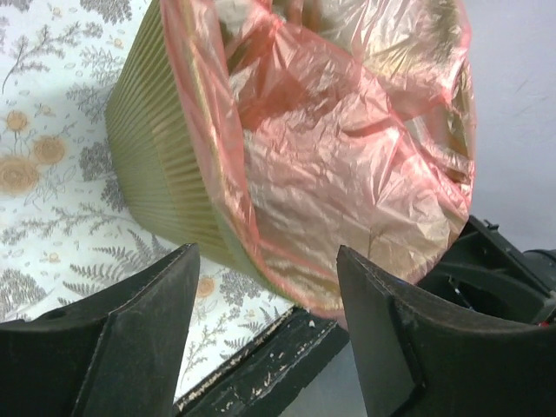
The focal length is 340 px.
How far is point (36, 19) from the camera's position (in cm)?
35.8

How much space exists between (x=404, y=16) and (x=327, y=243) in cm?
17.4

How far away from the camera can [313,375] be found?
0.593m

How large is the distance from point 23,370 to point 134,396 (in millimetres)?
38

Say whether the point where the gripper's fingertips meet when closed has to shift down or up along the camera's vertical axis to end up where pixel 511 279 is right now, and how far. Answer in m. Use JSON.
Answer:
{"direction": "down", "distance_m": 0.031}

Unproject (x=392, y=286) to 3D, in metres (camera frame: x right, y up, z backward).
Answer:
(0.035, -0.021, -0.097)

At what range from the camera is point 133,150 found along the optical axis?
0.982 feet

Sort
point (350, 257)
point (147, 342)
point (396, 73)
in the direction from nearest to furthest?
point (147, 342)
point (350, 257)
point (396, 73)

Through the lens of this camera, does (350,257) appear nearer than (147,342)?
No

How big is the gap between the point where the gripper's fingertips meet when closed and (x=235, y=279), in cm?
36.4

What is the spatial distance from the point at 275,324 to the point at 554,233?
2.086 ft

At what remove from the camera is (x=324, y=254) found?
196 millimetres

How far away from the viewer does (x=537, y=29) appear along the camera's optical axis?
1.932 feet

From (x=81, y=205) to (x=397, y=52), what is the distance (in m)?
0.354

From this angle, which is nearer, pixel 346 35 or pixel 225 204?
pixel 225 204

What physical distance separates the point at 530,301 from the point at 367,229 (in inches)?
5.08

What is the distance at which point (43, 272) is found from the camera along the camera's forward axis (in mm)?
361

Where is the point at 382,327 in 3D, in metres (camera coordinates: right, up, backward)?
(0.030, -0.031, -0.091)

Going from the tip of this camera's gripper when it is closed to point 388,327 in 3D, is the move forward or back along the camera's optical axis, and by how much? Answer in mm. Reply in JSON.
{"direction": "back", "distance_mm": 63}

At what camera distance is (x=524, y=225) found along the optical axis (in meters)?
0.757

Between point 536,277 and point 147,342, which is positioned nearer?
point 147,342

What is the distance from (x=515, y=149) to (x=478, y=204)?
159 millimetres

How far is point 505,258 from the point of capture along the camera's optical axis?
0.256m

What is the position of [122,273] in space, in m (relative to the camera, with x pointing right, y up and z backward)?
(-0.179, -0.074, -0.409)

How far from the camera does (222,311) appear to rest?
1.603 feet

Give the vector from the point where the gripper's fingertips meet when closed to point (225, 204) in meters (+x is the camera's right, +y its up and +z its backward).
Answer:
(-0.019, 0.021, -0.002)

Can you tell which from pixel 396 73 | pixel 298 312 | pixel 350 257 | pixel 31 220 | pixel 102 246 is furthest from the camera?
pixel 298 312
